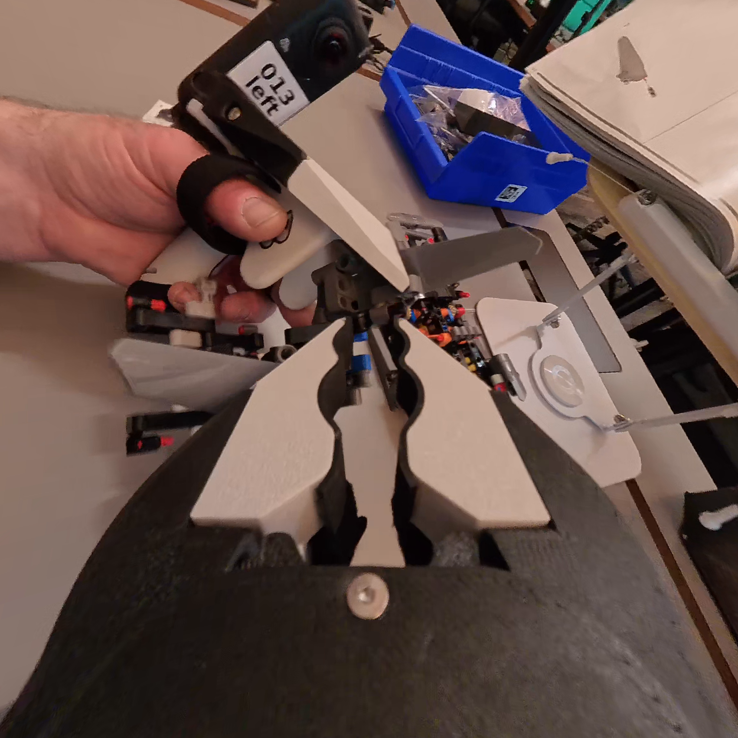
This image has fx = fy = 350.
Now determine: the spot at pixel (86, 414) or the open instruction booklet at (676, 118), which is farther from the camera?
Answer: The open instruction booklet at (676, 118) is the more distant one.
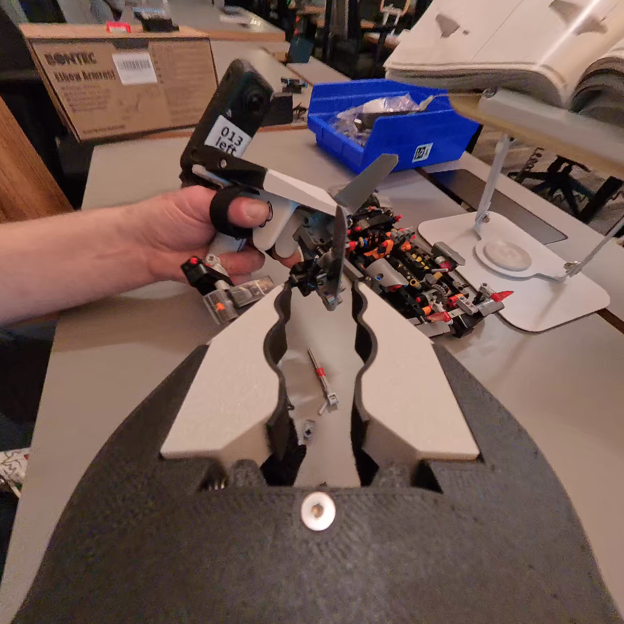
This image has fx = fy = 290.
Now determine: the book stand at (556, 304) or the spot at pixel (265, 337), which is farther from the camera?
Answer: The book stand at (556, 304) is the more distant one.
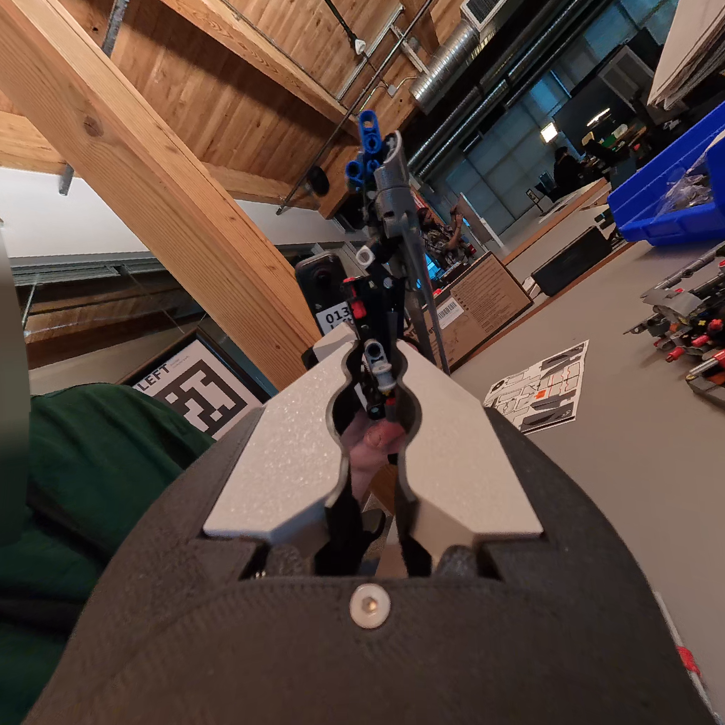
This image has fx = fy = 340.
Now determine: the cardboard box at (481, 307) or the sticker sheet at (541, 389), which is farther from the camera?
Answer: The cardboard box is the more distant one.
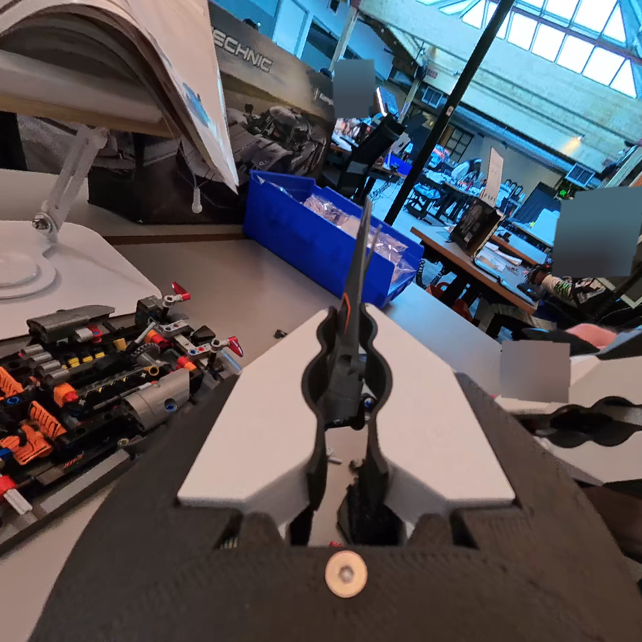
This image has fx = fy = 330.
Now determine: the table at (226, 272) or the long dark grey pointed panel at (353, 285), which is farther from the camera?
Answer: The table is the more distant one.
